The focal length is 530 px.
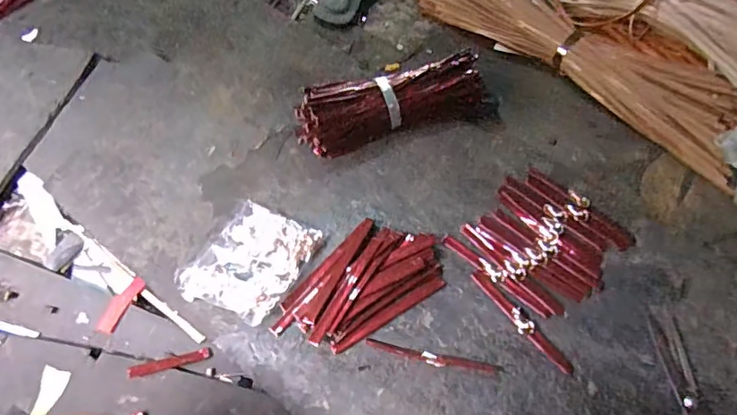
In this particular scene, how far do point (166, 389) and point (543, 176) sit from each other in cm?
49.4

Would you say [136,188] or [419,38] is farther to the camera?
[419,38]

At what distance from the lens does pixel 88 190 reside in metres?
0.691

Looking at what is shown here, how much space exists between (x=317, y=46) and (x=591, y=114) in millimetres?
413

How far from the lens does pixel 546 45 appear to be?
772 millimetres

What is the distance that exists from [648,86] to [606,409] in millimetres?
453

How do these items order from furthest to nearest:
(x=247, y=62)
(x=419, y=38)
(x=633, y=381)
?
1. (x=419, y=38)
2. (x=247, y=62)
3. (x=633, y=381)

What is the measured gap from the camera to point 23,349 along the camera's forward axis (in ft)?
1.923

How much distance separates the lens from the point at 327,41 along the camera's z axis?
81.5cm

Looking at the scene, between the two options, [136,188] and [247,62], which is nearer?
[136,188]

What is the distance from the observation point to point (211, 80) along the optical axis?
2.420ft

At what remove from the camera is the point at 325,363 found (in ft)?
1.820

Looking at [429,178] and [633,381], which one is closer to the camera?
[633,381]

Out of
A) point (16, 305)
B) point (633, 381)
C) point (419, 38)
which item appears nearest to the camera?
point (633, 381)

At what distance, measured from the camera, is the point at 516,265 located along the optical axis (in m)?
0.597

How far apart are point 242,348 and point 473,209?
1.018 ft

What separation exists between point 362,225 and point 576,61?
1.330 feet

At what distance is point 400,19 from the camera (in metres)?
0.867

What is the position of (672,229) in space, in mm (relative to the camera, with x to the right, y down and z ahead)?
(354, 25, 612)

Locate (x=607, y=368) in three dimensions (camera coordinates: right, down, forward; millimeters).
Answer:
(244, 165, 537)

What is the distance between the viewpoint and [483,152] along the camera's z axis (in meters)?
0.669

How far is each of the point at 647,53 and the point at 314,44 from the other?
48.5 centimetres

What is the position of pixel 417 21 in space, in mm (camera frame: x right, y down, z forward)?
(80, -306, 867)
